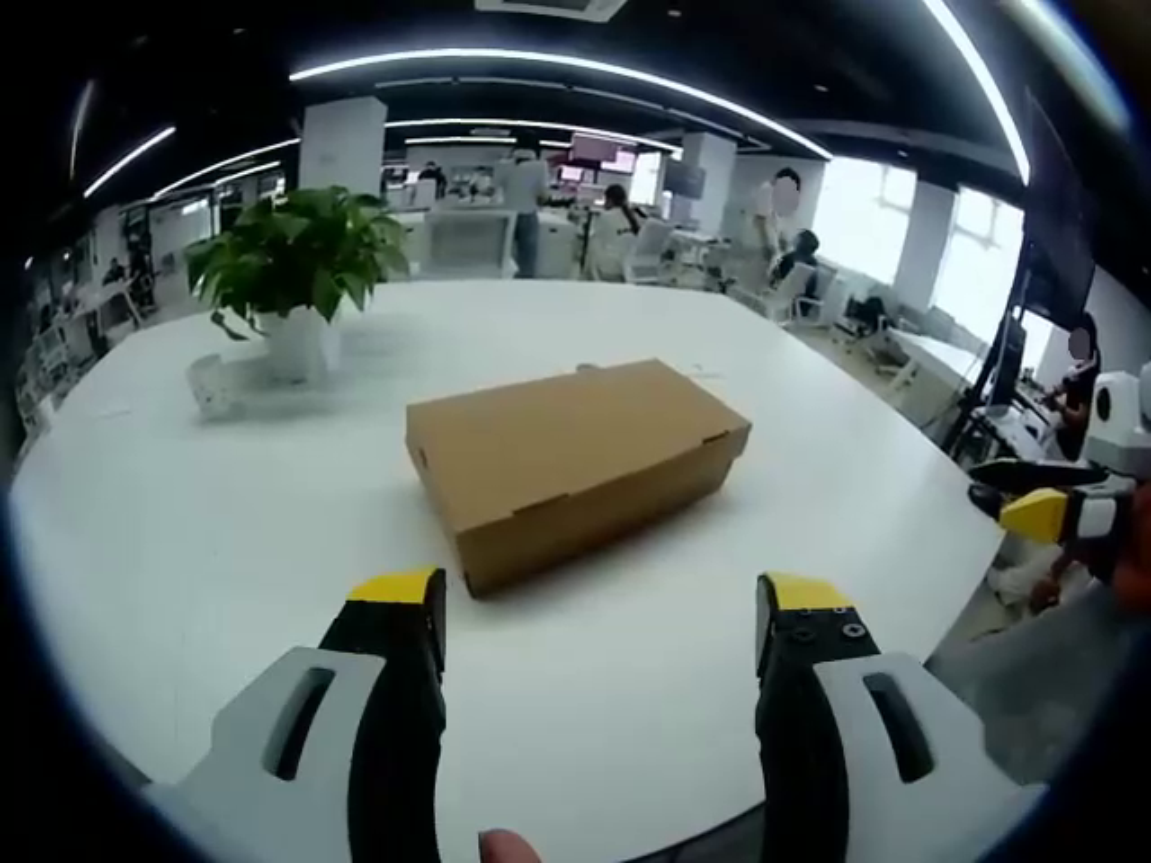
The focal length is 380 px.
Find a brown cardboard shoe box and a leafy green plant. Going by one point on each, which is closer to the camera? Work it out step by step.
Brown cardboard shoe box: pixel (542, 471), depth ≈ 27.2 cm
Leafy green plant: pixel (317, 247), depth ≈ 38.0 cm
Depths: 27.2 < 38.0
Closer: brown cardboard shoe box
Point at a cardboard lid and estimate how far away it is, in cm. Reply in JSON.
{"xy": [500, 450], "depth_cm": 28.5}
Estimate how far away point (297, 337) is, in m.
0.431
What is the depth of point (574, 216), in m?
3.228
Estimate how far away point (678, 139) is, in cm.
538.0
